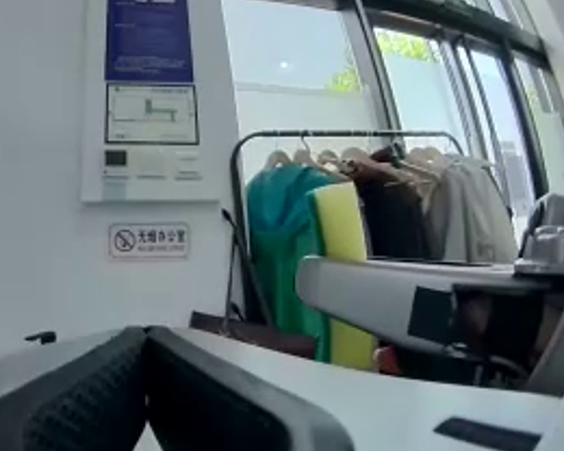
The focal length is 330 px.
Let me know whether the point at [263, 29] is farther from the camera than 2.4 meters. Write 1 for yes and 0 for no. 0
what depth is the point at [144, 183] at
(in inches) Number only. 35.7
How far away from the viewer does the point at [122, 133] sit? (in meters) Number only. 0.882
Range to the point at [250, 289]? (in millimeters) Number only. 1021
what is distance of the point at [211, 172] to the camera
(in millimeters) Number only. 1012
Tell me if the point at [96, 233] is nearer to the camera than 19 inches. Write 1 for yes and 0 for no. 0
